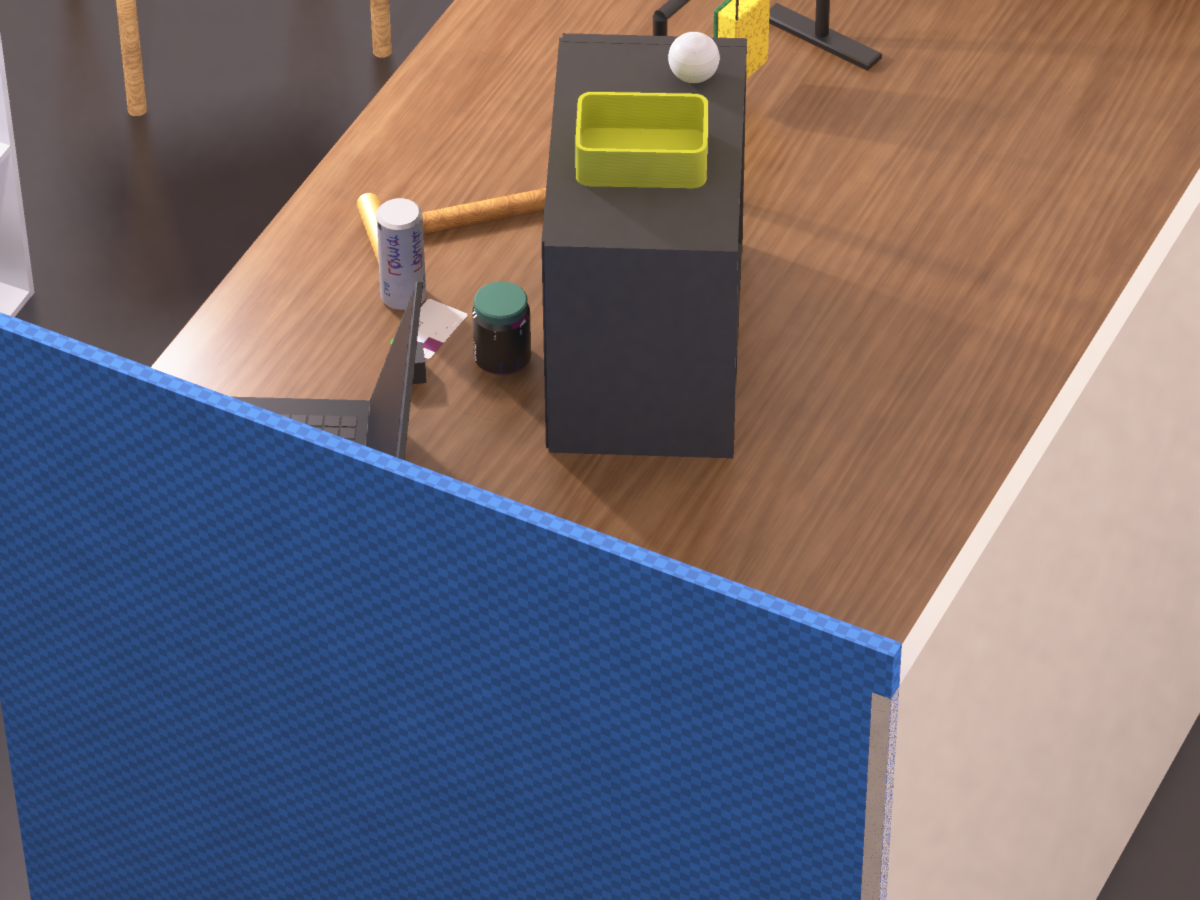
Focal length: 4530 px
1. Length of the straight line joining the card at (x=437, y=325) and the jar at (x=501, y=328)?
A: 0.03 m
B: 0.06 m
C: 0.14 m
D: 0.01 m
C
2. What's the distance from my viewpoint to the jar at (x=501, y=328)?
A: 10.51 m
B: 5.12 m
B
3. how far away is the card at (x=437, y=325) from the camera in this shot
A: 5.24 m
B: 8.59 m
A
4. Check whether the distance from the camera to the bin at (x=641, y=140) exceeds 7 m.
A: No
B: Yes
A
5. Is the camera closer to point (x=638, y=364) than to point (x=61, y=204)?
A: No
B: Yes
B
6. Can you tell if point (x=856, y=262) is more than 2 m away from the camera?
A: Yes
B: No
A
